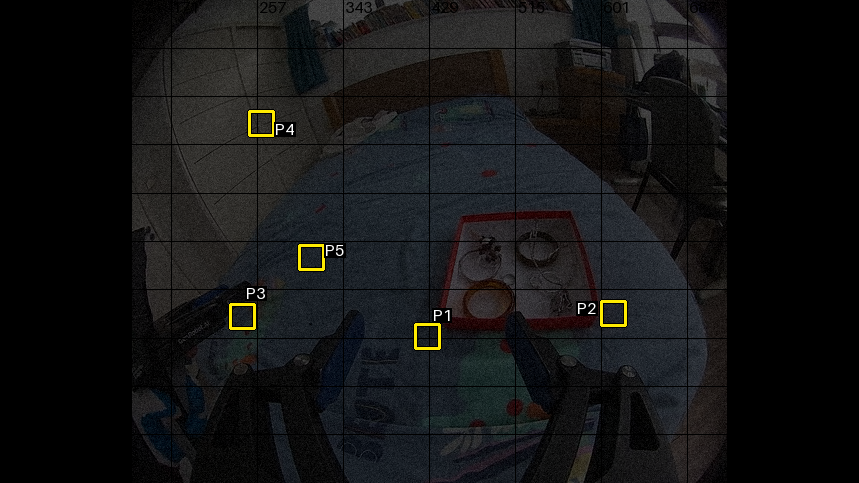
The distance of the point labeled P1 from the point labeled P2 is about 26 centimeters.
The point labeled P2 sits 23 centimeters from the camera.
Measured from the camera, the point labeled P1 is 29 centimeters away.
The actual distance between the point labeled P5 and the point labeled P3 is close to 26 centimeters.
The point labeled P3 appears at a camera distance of 42 centimeters.
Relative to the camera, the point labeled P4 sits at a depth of 113 centimeters.
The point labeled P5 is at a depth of 50 centimeters.
